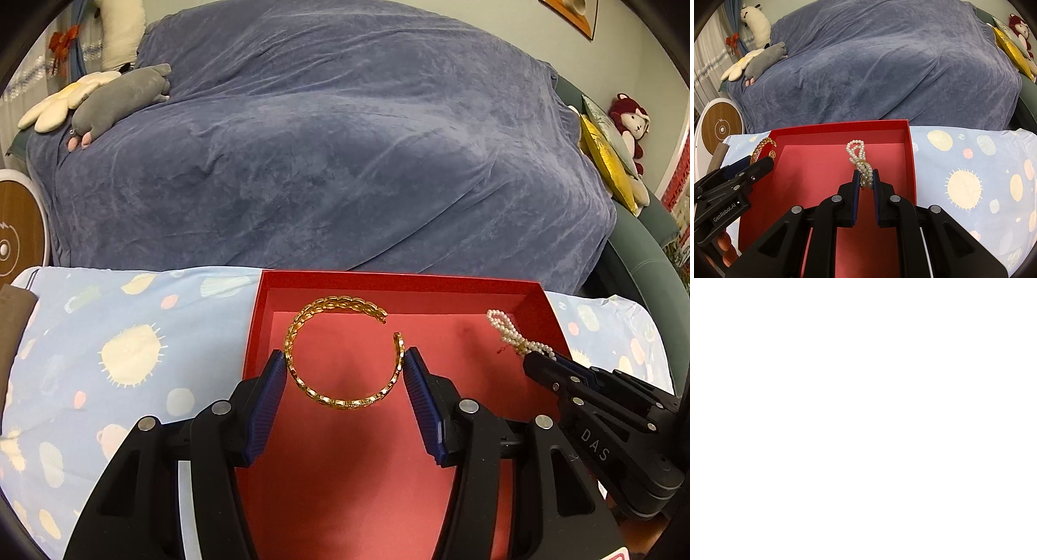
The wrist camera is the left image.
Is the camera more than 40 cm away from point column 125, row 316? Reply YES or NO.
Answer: NO.
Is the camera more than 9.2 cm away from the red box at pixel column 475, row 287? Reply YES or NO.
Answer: YES.
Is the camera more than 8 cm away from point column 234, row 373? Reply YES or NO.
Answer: YES.
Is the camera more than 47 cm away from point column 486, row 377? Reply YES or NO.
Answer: NO.
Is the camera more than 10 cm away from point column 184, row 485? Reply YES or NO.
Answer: YES.
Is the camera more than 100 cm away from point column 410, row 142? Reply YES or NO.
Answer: NO.
